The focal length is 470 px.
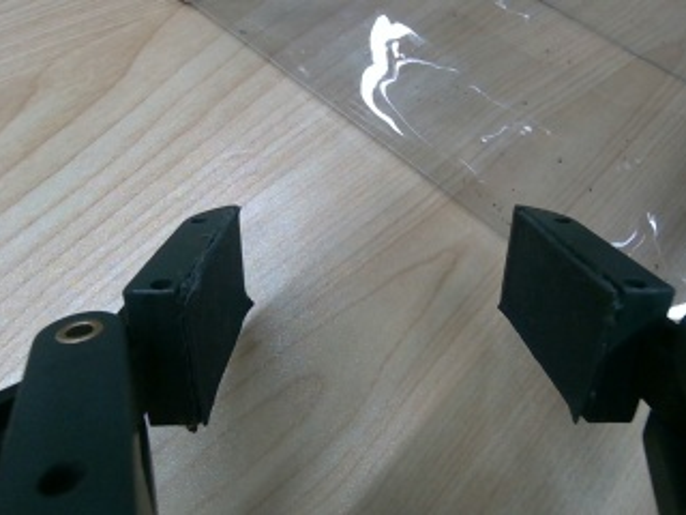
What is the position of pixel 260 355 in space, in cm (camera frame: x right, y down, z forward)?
(-1.9, 2.2, 10.7)

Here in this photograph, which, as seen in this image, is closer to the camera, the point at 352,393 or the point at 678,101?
the point at 352,393

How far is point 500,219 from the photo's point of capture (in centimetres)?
12.9

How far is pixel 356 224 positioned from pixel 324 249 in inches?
0.47

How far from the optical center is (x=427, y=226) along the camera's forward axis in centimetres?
12.7

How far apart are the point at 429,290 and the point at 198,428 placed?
62 millimetres

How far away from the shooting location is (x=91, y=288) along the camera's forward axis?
11.3 cm

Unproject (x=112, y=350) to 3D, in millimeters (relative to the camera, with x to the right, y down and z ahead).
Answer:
(-32, 13, 65)

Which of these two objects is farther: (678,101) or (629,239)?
(678,101)

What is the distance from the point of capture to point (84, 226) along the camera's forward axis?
4.76 inches

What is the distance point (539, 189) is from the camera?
135mm

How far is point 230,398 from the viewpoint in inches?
4.02

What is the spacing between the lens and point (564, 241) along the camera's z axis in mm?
83

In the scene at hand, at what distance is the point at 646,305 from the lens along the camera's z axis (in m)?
0.07

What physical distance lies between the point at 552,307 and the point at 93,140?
12.9cm

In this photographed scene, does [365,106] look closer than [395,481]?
No

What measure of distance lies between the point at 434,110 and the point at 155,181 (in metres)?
0.09
